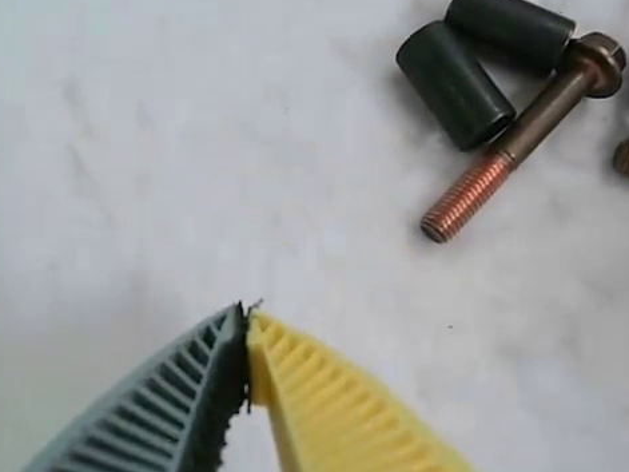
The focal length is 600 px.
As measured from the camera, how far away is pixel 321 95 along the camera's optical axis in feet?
0.588

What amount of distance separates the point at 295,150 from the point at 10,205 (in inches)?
3.30

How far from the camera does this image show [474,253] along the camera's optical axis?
166 millimetres

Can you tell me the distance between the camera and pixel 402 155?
0.173 metres

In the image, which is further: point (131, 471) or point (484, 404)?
point (484, 404)

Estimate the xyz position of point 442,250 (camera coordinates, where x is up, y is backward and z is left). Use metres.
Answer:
(-0.004, -0.166, -0.035)

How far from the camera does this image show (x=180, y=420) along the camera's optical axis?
95 millimetres

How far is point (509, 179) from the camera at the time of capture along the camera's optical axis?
17.0 centimetres

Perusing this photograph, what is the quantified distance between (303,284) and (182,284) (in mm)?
33

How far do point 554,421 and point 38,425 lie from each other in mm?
130

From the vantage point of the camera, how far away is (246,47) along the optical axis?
0.186 meters

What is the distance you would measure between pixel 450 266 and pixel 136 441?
0.100 m

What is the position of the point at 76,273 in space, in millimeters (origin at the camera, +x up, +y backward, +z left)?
(-10, -165, 66)

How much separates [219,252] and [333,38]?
0.075 metres

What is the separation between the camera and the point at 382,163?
0.565ft

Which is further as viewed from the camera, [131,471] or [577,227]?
[577,227]

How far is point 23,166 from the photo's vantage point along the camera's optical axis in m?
0.173

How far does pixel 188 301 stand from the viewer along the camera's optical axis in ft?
0.537

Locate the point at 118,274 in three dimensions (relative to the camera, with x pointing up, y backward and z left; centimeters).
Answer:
(-1.1, -16.5, 5.4)

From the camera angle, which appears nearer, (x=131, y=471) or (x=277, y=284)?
(x=131, y=471)
